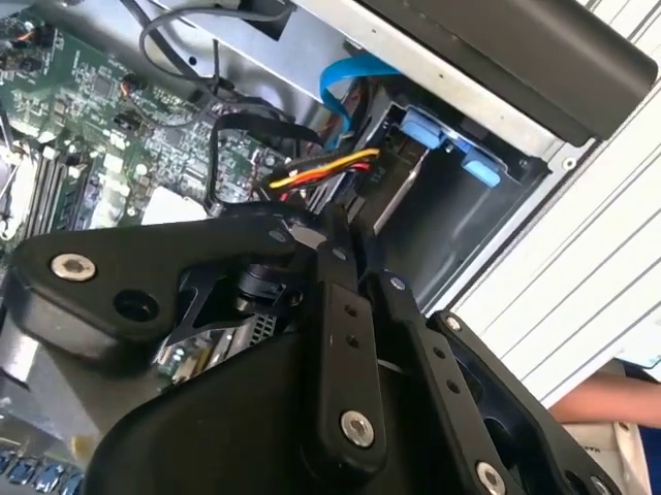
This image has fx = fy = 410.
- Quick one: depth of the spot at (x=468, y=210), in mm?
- 217 mm
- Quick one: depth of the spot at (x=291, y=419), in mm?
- 69 mm
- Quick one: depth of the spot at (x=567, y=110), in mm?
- 147 mm
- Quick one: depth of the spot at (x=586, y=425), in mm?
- 560 mm
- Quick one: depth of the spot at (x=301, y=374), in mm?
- 78 mm
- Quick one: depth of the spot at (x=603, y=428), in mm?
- 555 mm
